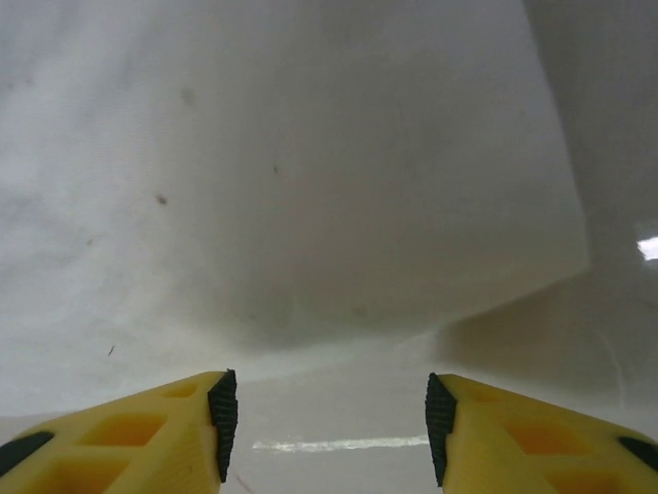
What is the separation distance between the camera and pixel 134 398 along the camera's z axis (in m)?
0.07

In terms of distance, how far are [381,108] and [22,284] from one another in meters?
0.15

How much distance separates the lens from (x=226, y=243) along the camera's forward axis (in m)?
0.11

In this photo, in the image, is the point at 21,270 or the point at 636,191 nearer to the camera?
the point at 636,191

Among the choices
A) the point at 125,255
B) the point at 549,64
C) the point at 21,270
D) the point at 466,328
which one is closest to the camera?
the point at 549,64

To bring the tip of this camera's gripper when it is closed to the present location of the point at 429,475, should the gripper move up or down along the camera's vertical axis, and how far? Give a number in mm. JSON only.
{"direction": "down", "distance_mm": 34}

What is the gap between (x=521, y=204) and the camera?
7.9cm

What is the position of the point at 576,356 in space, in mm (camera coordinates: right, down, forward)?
(55, 24, 88)

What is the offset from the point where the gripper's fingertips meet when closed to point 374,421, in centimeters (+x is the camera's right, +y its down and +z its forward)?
(1.2, 1.7, 2.2)

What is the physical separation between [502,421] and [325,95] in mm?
70

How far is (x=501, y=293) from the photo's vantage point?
0.288 ft

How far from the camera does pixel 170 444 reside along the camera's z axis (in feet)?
0.20

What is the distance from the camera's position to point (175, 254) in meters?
0.12

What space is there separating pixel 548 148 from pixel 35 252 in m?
0.16

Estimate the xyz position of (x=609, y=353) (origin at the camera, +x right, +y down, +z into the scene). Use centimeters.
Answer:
(6.0, 2.3, 8.5)

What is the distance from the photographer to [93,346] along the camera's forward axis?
149 mm

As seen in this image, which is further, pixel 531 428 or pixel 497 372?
pixel 497 372

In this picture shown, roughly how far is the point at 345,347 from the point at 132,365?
0.283ft

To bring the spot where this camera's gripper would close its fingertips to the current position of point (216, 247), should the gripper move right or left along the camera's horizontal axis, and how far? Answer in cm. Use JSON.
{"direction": "left", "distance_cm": 3.1}

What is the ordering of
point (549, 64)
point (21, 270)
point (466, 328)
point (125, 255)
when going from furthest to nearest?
point (21, 270), point (125, 255), point (466, 328), point (549, 64)

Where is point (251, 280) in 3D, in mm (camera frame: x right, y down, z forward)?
(-21, 9, 110)

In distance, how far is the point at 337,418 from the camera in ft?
0.40

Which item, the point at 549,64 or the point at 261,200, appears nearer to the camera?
the point at 549,64

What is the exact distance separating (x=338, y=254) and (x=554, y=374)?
5.6cm

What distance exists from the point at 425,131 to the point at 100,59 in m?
0.08

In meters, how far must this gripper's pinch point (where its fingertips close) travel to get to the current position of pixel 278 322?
0.03

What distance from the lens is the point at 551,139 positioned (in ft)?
0.24
